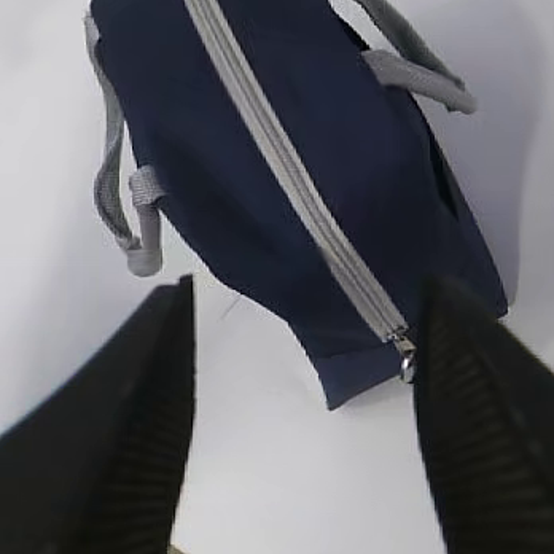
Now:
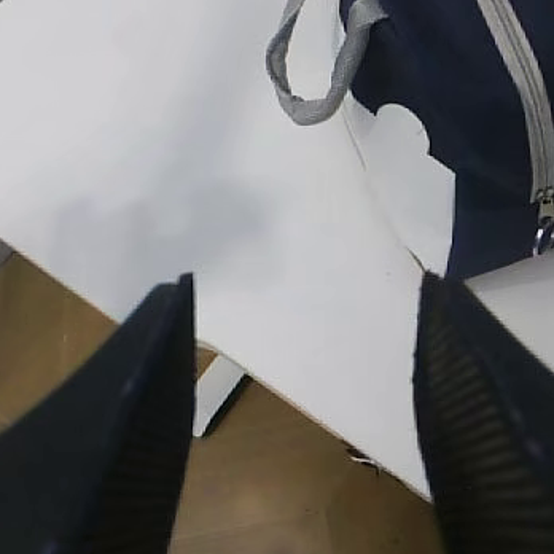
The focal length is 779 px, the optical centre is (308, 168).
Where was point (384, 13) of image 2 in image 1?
[161, 191]
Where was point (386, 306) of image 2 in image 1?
[277, 432]
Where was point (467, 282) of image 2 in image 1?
[360, 393]
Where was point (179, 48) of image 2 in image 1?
[53, 139]
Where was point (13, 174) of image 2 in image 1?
out of view
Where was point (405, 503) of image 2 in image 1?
hidden
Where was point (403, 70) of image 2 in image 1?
[197, 246]
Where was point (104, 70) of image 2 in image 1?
out of view
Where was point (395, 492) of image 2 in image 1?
hidden
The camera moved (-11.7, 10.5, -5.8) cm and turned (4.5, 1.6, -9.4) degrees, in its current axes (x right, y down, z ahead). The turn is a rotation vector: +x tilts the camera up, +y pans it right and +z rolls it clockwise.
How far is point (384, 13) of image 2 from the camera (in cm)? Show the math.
In image 1: (161, 191)
Lens distortion: small
Without the rotation = (161, 191) rotated by (-4.5, -1.6, 9.4) degrees = (131, 226)
Parallax in x = 131 − 384 = -253 px
Pixels from centre = 131 − 308 = -177 px
Depth = (focal length × move right − pixels from centre × move ahead) / parallax = (779 × (-11.7) − (-177) × (-5.8)) / (-253) = (-9114.3 − 1026.6) / (-253) = -10140.9 / (-253) = 40.1 cm
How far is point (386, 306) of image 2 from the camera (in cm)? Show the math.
In image 1: (277, 432)
Lens distortion: small
Without the rotation = (277, 432) rotated by (-4.5, -1.6, 9.4) degrees = (205, 492)
Parallax in y = 492 − 306 = 186 px
Pixels from centre = 492 − 168 = 324 px
Depth = (focal length × move down − pixels from centre × move ahead) / parallax = (779 × 10.5 − 324 × (-5.8)) / 186 = (8179.5 − (-1879.2)) / 186 = 10058.7 / 186 = 54.1 cm
